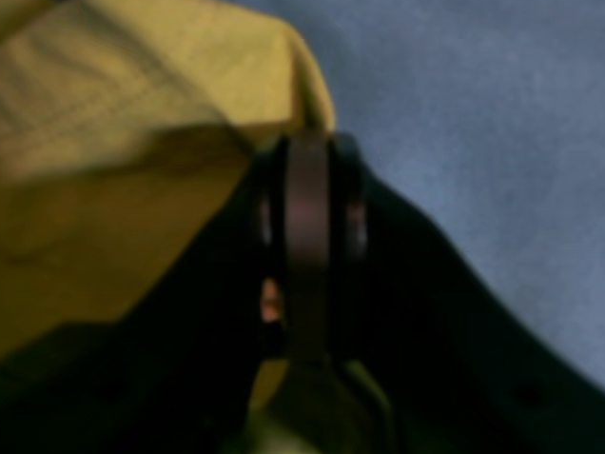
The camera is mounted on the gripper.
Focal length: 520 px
1. the depth at the point at <305, 334>?
approx. 9.9 cm
2. how much further is the point at <146, 193> than the point at <140, 366> from the cam
approx. 4.9 cm
3. need distance the point at <305, 334> to the point at <146, 193>
approx. 4.6 cm
4. What's the depth to the point at <107, 131>?
approx. 10.9 cm
5. Work out how far the point at <98, 215> is from the camera's viewpoint.
approx. 11.3 cm
